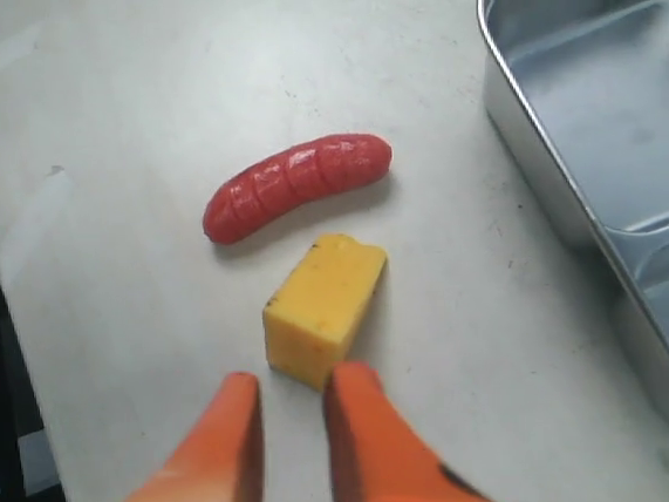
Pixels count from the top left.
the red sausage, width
About 2.6 cm.
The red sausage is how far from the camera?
About 27.5 cm.
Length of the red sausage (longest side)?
About 9.6 cm.
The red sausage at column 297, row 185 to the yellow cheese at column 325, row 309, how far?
About 7.1 cm.
